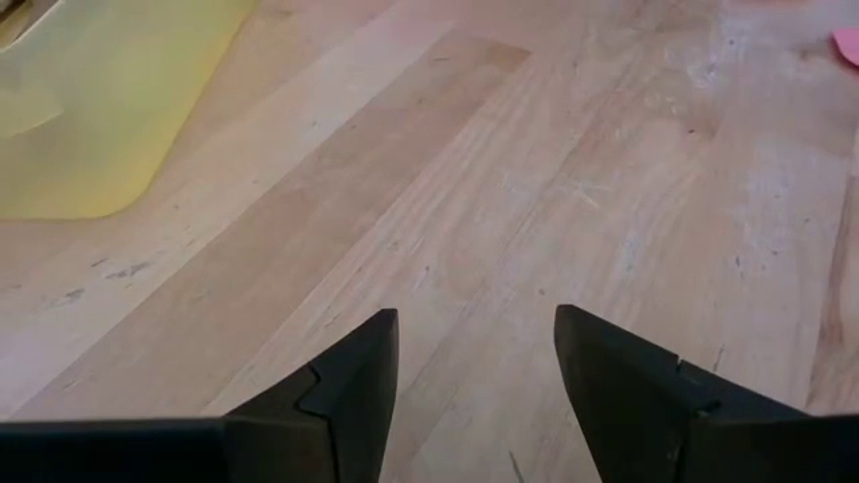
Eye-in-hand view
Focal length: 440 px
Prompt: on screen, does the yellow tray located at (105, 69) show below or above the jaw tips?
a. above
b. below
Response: a

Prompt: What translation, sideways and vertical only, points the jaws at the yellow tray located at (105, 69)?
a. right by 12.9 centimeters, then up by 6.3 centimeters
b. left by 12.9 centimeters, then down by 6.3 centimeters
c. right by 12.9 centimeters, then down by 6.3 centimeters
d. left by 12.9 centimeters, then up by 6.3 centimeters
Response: d

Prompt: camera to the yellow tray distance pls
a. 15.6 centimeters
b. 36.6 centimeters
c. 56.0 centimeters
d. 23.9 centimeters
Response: a

